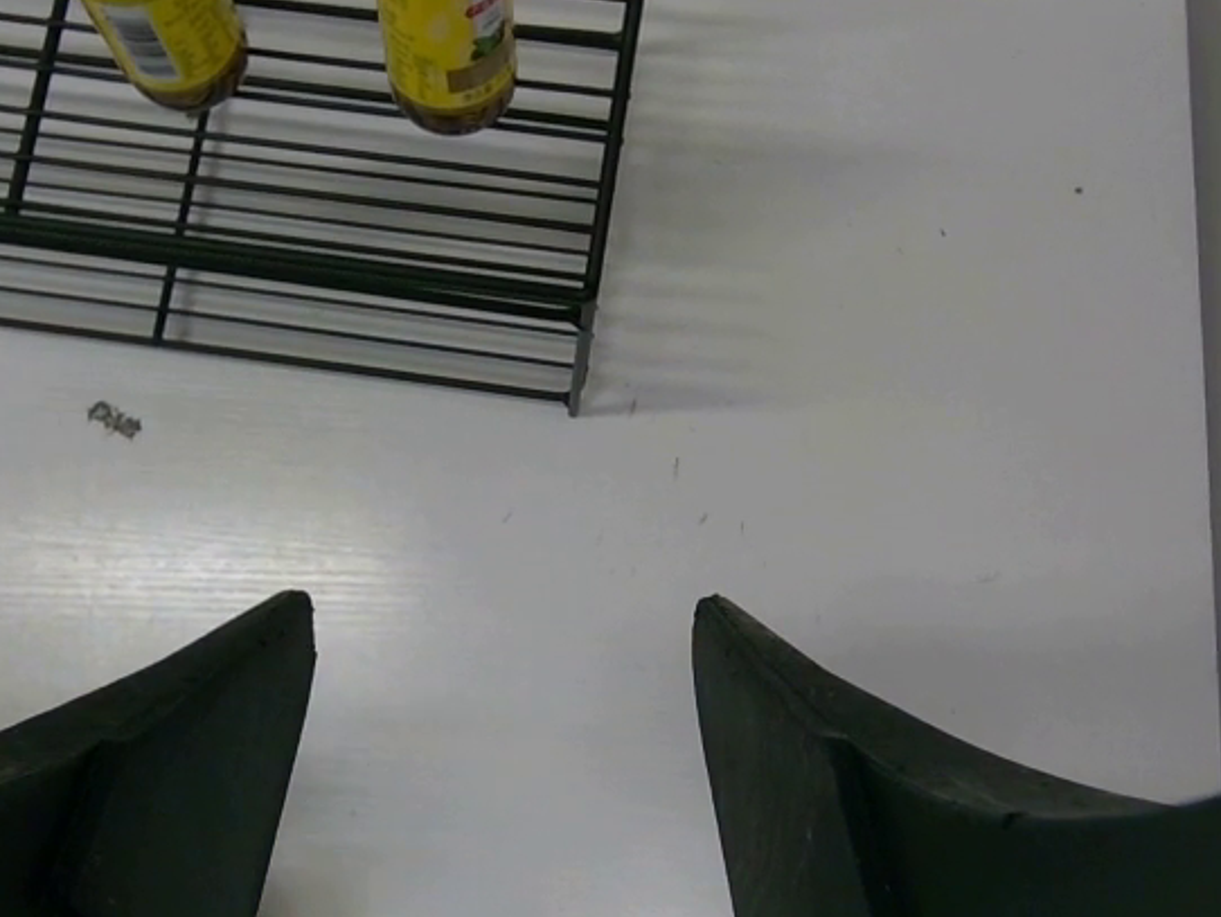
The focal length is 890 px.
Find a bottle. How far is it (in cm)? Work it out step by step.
Pixel: (447, 16)
Endpoints: (385, 53), (515, 43)
Size in the image = √((515 − 385)² + (53 − 43)²) = 130 px
Physical size ≈ 4.1 cm
Distance from the camera = focal length × physical size ÷ size in the image = 890 × 4.1 ÷ 130 = 28.1 cm
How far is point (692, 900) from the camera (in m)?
0.418
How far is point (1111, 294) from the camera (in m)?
0.450
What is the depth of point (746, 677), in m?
0.109
